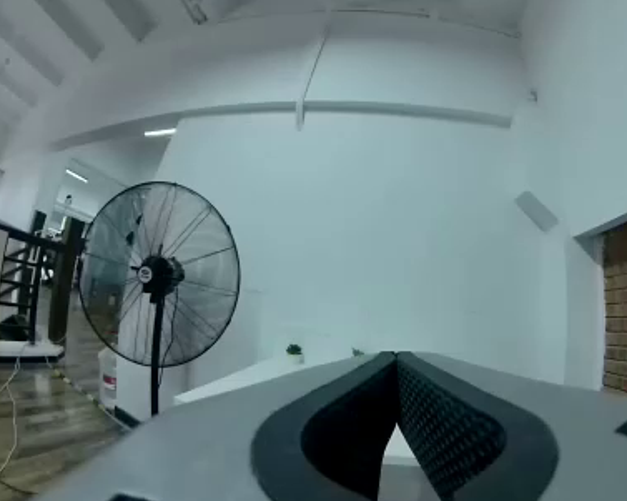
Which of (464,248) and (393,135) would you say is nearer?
(464,248)

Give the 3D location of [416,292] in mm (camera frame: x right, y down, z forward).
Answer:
(430, 185, 1002)

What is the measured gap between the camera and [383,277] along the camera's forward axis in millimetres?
1060

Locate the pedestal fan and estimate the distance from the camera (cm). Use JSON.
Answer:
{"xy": [160, 277], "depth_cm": 103.8}

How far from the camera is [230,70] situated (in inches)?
63.00

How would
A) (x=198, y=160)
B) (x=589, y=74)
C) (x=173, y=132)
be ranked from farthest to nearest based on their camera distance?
1. (x=173, y=132)
2. (x=198, y=160)
3. (x=589, y=74)

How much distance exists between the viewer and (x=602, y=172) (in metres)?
0.503

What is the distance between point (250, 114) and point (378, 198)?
101.1 centimetres

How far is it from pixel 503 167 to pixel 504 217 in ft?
0.914

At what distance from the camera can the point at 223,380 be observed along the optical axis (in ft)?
2.563

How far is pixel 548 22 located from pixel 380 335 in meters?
1.952

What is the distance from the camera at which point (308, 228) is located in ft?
3.973

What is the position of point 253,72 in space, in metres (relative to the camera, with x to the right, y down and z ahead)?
(-0.467, -1.179, 1.521)

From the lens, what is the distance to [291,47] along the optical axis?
1486mm

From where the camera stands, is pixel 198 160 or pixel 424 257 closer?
pixel 424 257

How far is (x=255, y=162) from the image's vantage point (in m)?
1.394

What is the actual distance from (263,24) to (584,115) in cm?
230.6

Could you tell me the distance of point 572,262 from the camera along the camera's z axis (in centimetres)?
67.0
